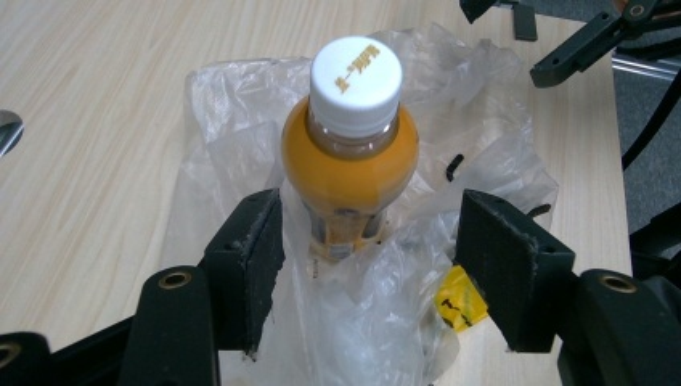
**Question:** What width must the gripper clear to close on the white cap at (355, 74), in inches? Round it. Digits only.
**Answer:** 1

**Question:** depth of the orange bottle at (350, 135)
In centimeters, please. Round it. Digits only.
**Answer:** 12

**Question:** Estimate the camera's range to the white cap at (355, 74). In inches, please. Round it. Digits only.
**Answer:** 4

